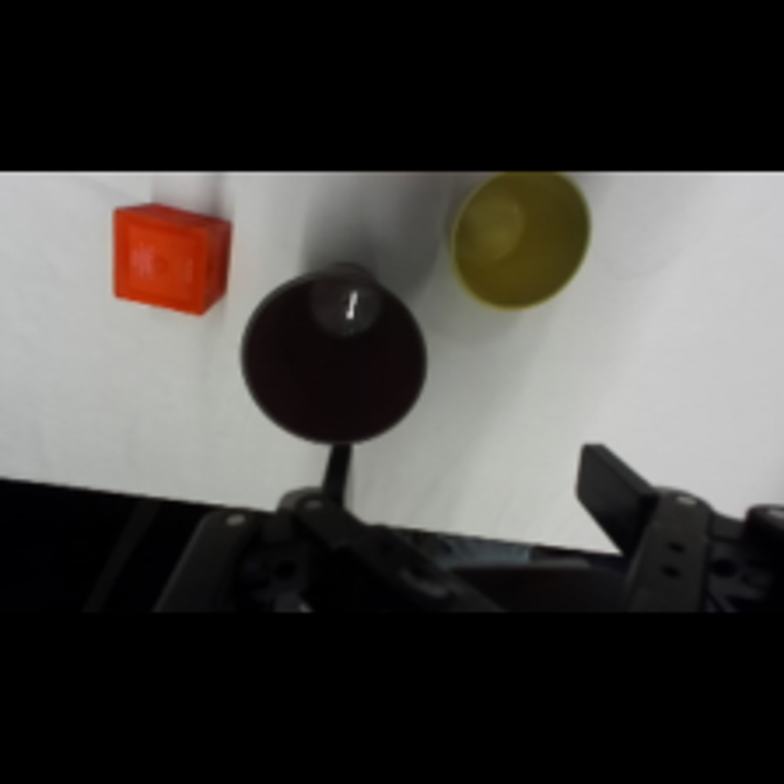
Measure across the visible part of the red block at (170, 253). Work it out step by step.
Actual size ≈ 5.9 cm
Opposite edges: (165, 307), (175, 213)
Size in the image = √((175 - 165)² + (307 - 213)²) = 95 px
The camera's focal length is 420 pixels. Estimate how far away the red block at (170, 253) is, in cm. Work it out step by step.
Depth = focal length · actual size / size in the image = 420 · 5.9 / 95 = 26.1 cm
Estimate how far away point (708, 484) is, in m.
0.423
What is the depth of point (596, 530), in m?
0.444
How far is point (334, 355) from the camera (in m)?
0.318
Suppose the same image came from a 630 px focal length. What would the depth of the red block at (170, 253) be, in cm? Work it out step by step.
Depth = focal length · actual size / size in the image = 630 · 5.9 / 95 = 39.1 cm
